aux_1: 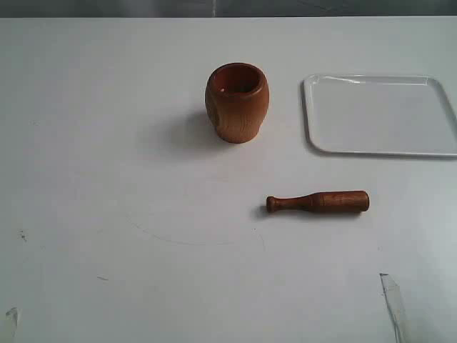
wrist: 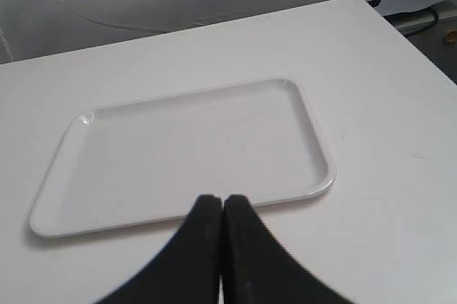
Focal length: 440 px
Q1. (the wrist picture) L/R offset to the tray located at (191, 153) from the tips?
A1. 2.2 cm to the left

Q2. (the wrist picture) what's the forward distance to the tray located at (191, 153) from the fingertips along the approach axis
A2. 30.3 cm

